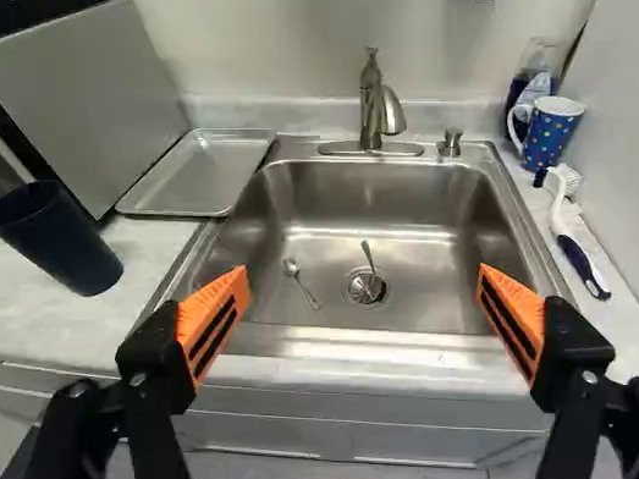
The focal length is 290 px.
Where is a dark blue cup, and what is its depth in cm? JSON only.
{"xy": [54, 238], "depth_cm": 36.1}
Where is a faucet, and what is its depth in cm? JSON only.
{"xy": [381, 115], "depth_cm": 46.3}
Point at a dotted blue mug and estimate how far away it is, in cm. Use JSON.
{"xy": [554, 133], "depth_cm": 56.1}
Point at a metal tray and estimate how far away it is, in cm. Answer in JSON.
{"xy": [204, 172], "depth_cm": 65.5}
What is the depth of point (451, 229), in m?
0.753
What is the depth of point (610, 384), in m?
0.103
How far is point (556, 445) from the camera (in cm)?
8.3
